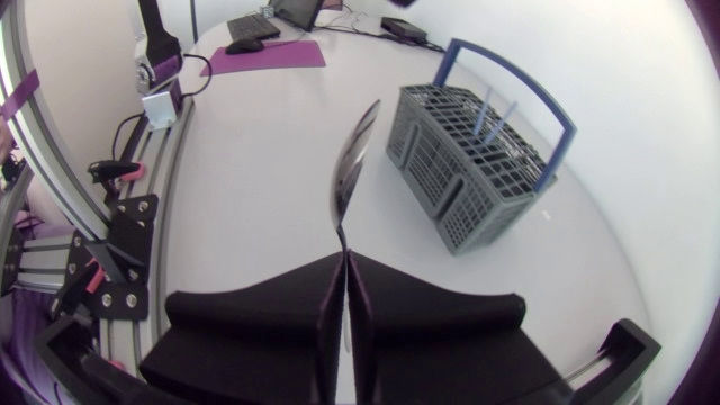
viewer distance to the spot at [424, 17] (inches): 38.7
the spot at [461, 140] → the spot at [197, 216] length (inches): 13.6
the basket depth value (inches): 9.7
